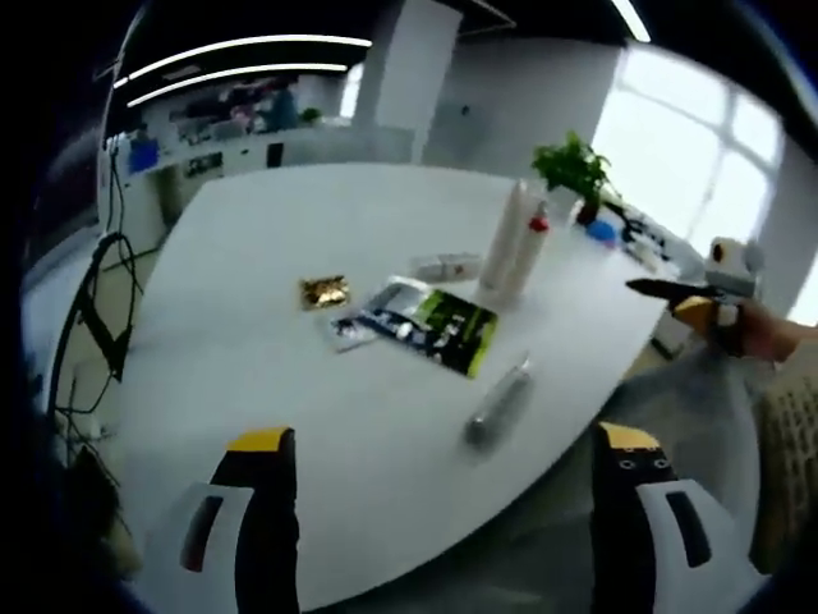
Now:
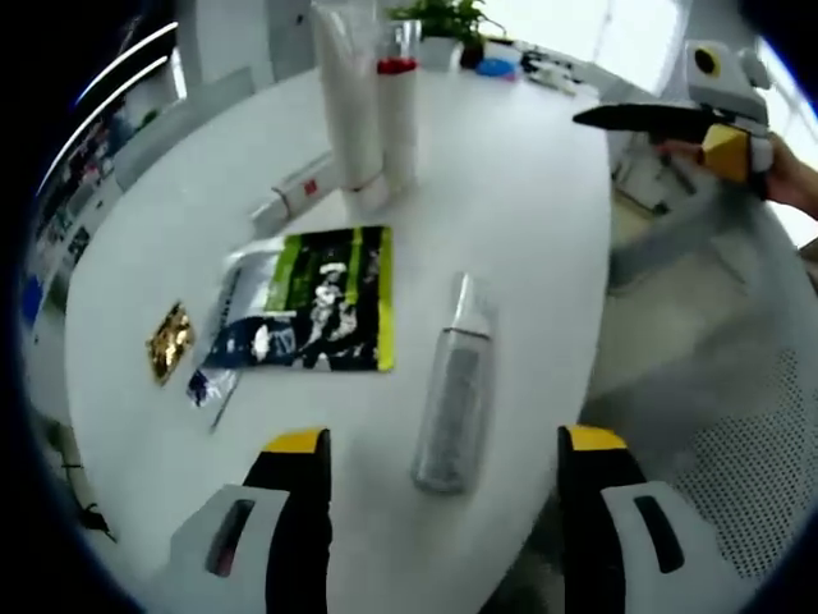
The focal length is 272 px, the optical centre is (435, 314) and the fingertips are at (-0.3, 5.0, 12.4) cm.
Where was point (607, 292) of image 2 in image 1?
[607, 404]
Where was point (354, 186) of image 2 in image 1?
[489, 285]
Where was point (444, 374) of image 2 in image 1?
[506, 383]
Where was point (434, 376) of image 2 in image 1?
[500, 386]
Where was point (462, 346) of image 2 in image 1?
[519, 376]
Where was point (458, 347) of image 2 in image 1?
[519, 378]
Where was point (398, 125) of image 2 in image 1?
[525, 262]
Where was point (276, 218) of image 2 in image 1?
[433, 274]
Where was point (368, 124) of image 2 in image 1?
[512, 256]
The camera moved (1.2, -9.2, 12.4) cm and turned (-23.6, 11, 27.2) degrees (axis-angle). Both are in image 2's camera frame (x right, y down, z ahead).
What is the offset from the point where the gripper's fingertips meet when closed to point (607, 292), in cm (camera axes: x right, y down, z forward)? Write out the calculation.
Same point in image 1: (607, 404)
Lens distortion: noticeable, but triangulation still works here
Corrected for the turn = (607, 404) rotated by (23.6, -11, -27.2) degrees = (538, 221)
Disparity in y = 221 − 292 = -71 px
Pixels from centre = 221 − 314 = -93 px
Depth = (focal length × move down − pixels from centre × move ahead) / disparity = (272 × (-9.2) − (-93) × 12.4) / (-71) = (-2502.4 − (-1153.2)) / (-71) = -1349.2 / (-71) = 19.0 cm
Right of the camera ≈ 14.1 cm
Down from the camera ≈ -1.8 cm
From the fingertips = (right, down, depth) − fingertips = (14.1, -1.8, 19.0) − (-0.3, 5.0, 12.4) = (14.4, -6.8, 6.6) cm
Would closing now pinch that exact spot? no
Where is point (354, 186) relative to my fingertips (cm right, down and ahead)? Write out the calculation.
Same point in image 1: (489, 285)
Lens distortion: too large to triangulate
Depth ≈ 18.8 cm
Right of the camera ≈ -6.3 cm
Down from the camera ≈ -10.0 cm
From the fingertips = (right, down, depth) − fingertips = (-6.3, -10.0, 18.8) − (-0.3, 5.0, 12.4) = (-6.0, -15.0, 6.4) cm
Would closing now pinch that exact spot? no
